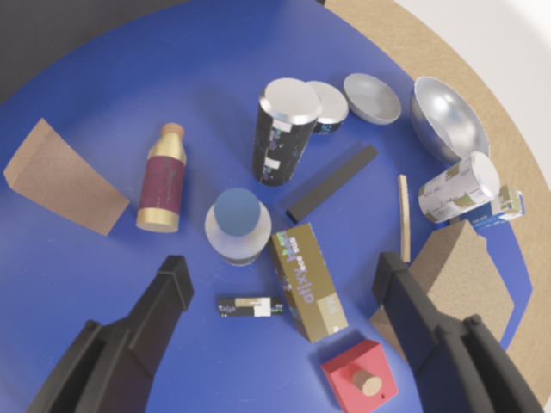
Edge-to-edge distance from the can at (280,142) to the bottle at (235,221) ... 5.1 centimetres
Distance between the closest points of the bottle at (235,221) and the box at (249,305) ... 3.6 centimetres
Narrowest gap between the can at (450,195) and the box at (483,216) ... 1.1 centimetres
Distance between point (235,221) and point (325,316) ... 13.5 centimetres
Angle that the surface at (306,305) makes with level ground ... 0 degrees
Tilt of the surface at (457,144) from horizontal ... 37 degrees
